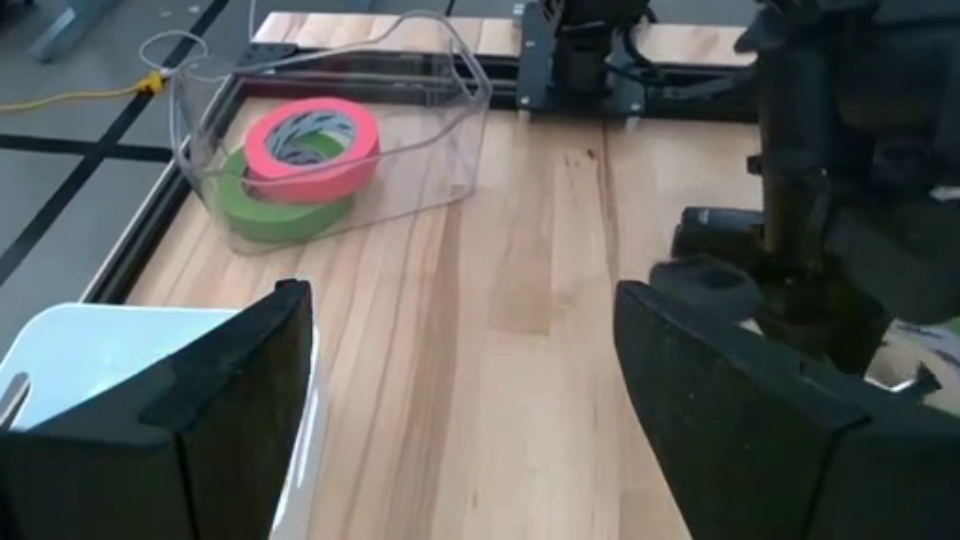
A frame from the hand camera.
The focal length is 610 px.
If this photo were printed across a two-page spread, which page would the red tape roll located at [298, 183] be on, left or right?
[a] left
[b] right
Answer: a
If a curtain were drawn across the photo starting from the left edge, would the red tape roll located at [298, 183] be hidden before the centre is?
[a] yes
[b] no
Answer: a
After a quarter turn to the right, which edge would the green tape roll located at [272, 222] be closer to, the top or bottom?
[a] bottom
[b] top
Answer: b
